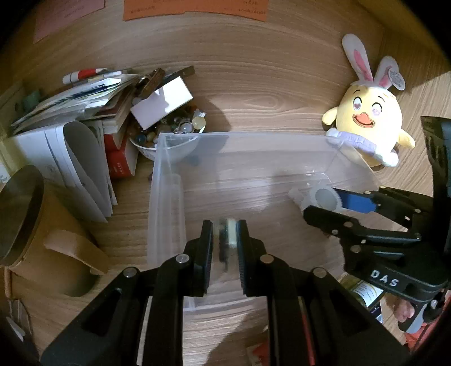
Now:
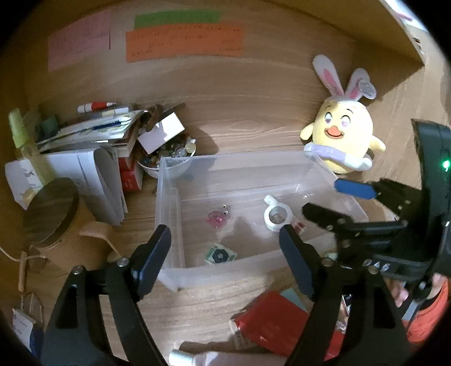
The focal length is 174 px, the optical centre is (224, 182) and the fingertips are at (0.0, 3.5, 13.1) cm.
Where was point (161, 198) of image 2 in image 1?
[158, 187]
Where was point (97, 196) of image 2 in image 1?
[73, 187]
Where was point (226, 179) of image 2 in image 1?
[240, 164]
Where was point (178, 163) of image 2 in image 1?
[182, 142]
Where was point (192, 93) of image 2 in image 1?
[203, 58]
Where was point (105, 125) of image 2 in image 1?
[87, 92]
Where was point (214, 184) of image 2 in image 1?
[225, 170]
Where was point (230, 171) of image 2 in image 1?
[244, 155]
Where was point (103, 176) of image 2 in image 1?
[80, 160]
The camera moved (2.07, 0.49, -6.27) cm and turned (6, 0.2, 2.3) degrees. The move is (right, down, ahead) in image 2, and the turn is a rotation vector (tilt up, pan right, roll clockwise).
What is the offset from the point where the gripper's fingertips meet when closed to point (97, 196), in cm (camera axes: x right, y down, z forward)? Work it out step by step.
Match in image 1: (73, 187)
Lens distortion: too large to triangulate
Depth by eye ≈ 18.0 cm
Right of the camera ≈ -16.6 cm
Down from the camera ≈ 1.9 cm
Offset = (right, down, depth) - fingertips = (-16.6, 1.9, 18.0) - (0.0, 3.5, 13.1) = (-16.6, -1.6, 4.9) cm
Would closing now pinch that exact spot? no
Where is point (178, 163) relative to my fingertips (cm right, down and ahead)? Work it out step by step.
Match in image 1: (182, 142)
Lens distortion: small
Without the rotation = (182, 142) rotated by (-6, -0.2, -2.3) degrees = (181, 162)
Shift in x = 181 - 178 = 3 px, too small to triangulate
Depth by eye ≈ 24.1 cm
Right of the camera ≈ -6.7 cm
Down from the camera ≈ -2.6 cm
Offset = (right, down, depth) - fingertips = (-6.7, -2.6, 24.1) - (0.0, 3.5, 13.1) = (-6.7, -6.1, 11.0) cm
Would closing now pinch that exact spot? no
